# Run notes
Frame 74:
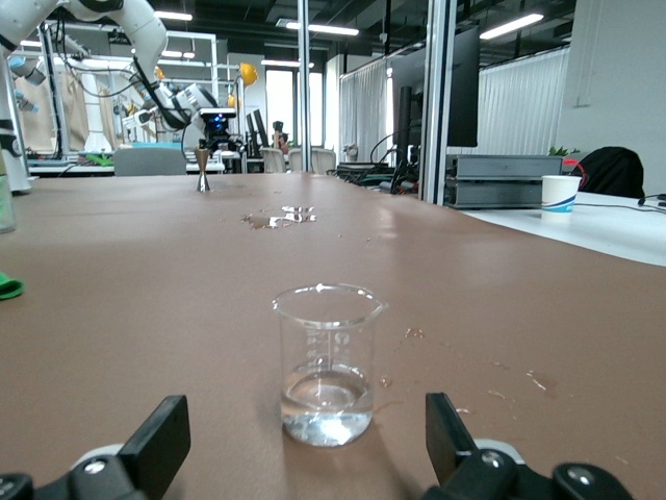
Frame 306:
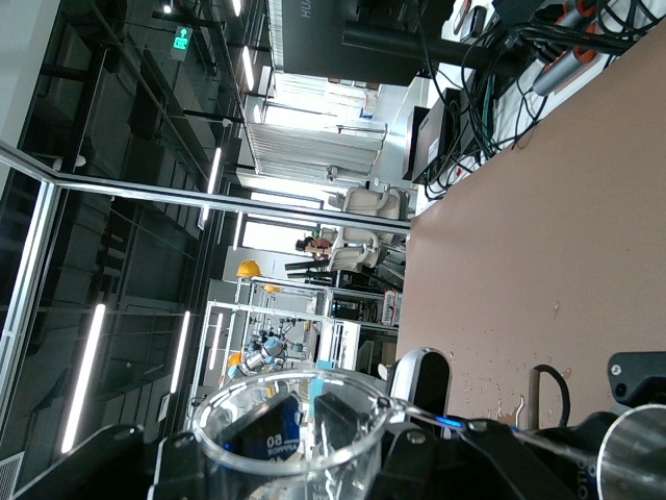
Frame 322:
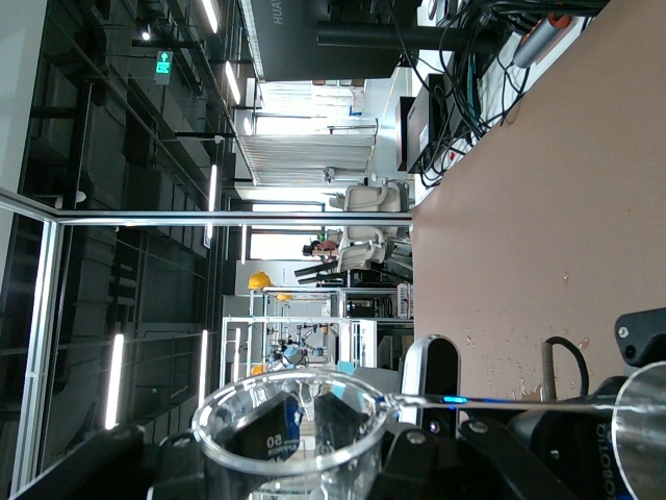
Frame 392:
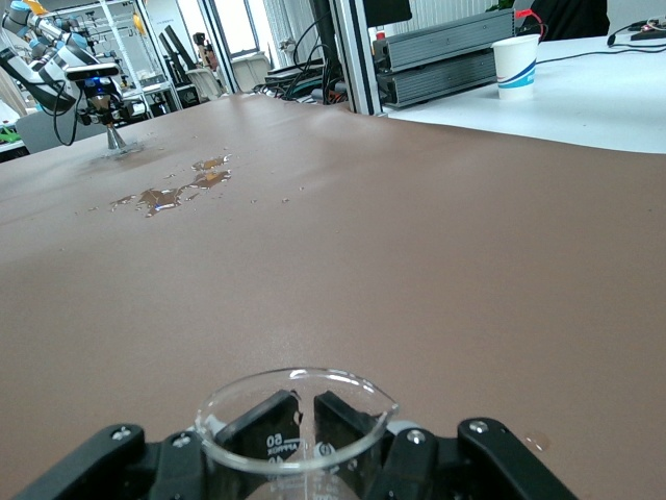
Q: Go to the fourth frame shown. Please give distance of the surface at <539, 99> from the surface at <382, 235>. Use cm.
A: 44.2 centimetres
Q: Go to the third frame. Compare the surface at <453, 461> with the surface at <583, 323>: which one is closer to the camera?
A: The surface at <453, 461>
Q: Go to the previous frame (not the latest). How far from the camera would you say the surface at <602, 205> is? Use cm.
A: 44.7 centimetres
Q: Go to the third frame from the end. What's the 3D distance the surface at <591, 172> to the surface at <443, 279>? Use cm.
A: 49.1 centimetres
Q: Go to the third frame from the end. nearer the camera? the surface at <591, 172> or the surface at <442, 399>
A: The surface at <442, 399>
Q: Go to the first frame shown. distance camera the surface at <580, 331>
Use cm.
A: 29.3 centimetres
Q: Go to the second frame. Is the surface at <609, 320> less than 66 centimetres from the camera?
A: Yes
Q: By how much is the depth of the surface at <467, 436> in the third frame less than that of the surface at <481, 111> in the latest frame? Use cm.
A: 51.7 centimetres
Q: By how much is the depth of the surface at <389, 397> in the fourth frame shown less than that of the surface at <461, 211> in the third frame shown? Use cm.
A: 69.7 centimetres
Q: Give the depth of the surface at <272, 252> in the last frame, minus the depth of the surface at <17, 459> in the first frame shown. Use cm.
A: 17.3 centimetres
